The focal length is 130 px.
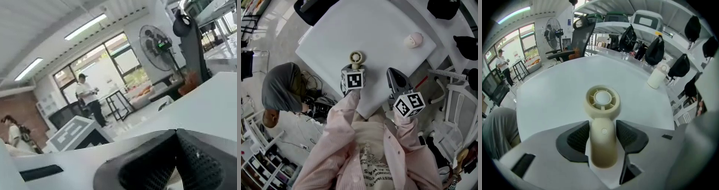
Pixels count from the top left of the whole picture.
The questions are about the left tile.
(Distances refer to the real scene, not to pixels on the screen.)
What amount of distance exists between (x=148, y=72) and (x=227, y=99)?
15.082ft

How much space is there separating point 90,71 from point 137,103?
7.937 feet

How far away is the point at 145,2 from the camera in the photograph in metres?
4.10

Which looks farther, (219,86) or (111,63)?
(111,63)

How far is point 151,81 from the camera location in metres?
4.84

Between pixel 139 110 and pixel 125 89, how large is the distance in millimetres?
1463

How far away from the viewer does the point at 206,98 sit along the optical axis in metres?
0.43

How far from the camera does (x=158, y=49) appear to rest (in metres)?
1.93

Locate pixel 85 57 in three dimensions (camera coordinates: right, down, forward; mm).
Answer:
(-1346, -1387, 5180)

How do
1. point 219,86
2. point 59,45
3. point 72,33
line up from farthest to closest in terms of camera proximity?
point 59,45, point 72,33, point 219,86

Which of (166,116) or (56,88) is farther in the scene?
(56,88)

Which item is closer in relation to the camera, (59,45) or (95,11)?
(95,11)

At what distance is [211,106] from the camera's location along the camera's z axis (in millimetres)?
365

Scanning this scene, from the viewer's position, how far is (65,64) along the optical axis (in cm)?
545.6

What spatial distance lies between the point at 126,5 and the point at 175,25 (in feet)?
12.52

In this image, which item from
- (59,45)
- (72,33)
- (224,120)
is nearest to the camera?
(224,120)

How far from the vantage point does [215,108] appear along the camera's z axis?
1.099 ft

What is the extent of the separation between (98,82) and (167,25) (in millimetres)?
3514

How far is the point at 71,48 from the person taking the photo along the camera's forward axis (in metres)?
5.38

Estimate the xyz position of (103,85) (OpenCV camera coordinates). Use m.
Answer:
(-0.588, -0.365, 5.191)

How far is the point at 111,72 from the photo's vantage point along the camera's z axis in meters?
5.05

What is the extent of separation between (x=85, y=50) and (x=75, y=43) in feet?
1.78

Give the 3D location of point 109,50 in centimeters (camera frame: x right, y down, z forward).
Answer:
(-42.2, -167.2, 492.4)
